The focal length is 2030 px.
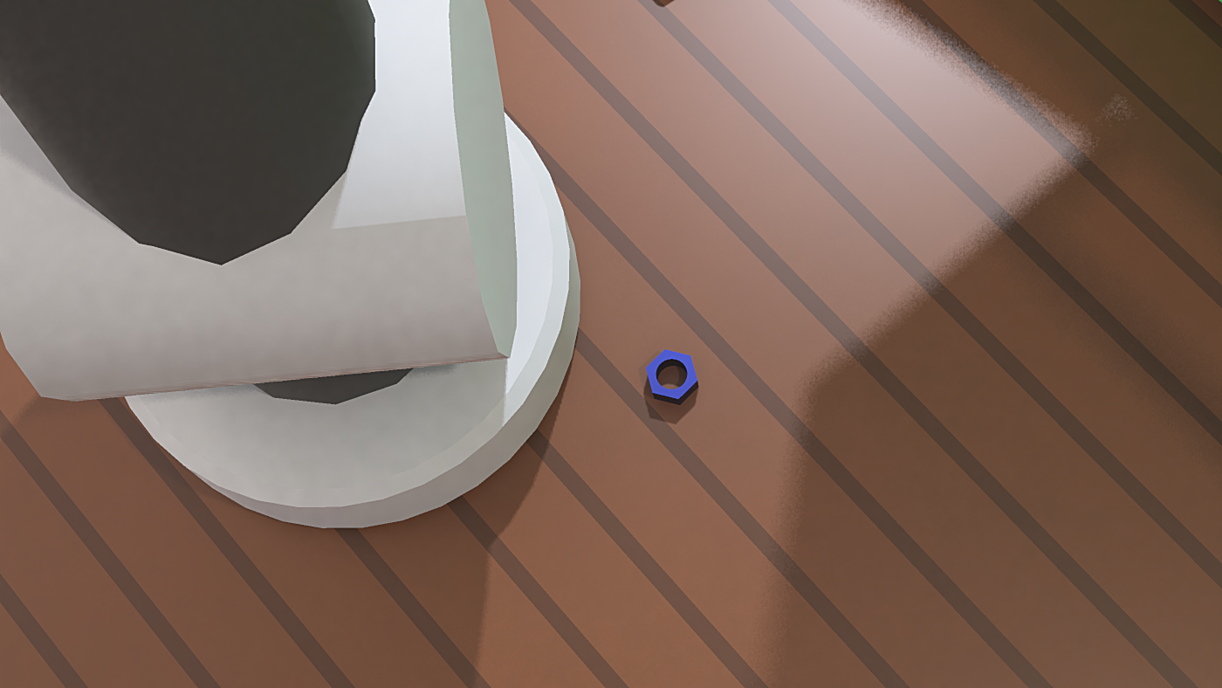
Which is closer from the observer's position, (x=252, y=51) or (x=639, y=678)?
(x=252, y=51)

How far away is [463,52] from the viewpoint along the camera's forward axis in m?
0.455

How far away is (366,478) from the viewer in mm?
529

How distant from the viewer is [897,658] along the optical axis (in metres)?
0.538

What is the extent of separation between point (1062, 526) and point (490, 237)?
0.594 ft

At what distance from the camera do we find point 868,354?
56.2 centimetres

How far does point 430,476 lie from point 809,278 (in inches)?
4.81

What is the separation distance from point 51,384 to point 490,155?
0.115 m

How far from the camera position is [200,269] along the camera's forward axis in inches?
17.30

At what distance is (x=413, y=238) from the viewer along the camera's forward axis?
0.435 m

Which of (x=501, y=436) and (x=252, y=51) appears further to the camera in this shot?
(x=501, y=436)

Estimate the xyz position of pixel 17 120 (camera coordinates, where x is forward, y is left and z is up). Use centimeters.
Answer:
(43.8, 12.8, 4.8)

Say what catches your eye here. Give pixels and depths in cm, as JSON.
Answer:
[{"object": "nut", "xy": [664, 362], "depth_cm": 56.2}]

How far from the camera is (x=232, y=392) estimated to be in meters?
0.540

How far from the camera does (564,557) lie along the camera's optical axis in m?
0.554

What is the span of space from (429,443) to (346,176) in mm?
117

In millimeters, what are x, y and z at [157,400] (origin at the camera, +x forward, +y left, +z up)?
(541, 121, -15)

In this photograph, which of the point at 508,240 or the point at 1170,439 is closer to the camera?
the point at 508,240
